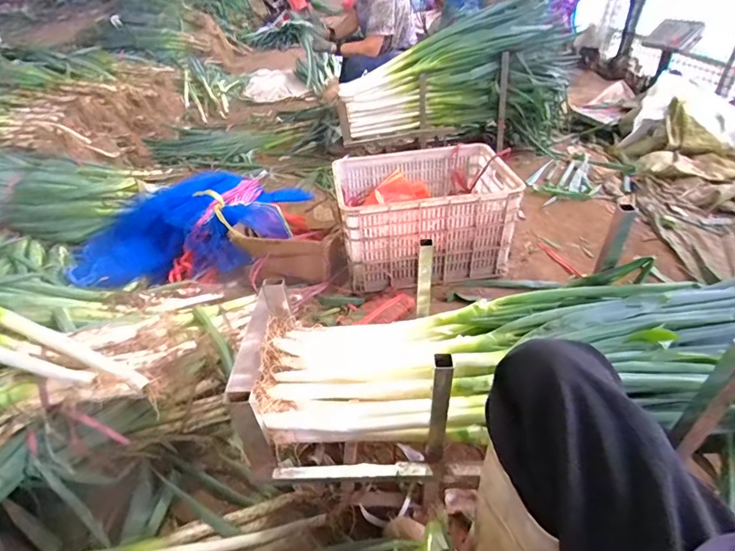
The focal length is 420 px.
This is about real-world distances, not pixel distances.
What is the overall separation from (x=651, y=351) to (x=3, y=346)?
1.09 m

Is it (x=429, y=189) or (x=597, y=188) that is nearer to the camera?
(x=429, y=189)

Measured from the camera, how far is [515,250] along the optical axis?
159.6 cm

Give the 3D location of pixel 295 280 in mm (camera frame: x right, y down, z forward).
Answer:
(-238, 15, 1392)

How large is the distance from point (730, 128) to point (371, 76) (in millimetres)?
1534

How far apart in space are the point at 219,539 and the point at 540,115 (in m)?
2.17

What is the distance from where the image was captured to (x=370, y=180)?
1.61 meters

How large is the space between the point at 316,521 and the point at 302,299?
2.234ft

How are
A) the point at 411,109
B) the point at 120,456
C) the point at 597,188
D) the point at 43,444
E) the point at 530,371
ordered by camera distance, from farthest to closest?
the point at 411,109, the point at 597,188, the point at 120,456, the point at 43,444, the point at 530,371

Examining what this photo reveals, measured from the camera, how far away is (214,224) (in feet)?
4.54

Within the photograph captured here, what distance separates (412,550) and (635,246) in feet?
4.22

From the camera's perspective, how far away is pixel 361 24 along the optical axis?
2251mm

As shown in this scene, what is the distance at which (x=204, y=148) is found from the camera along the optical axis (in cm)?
251.5

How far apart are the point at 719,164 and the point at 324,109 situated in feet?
6.63

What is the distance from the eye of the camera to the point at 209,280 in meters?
1.42

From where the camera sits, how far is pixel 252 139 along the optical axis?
252.8 cm

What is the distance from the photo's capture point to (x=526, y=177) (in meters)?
2.25

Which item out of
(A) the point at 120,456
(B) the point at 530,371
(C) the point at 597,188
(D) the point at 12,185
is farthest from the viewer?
(C) the point at 597,188

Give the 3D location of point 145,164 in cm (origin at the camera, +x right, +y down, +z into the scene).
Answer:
(-120.6, -60.5, 228.8)

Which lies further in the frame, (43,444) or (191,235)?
(191,235)

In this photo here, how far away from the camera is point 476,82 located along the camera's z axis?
1.93 metres

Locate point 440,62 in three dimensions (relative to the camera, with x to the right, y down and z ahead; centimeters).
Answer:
(33.5, -97.5, 192.3)

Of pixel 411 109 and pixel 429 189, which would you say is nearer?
pixel 429 189
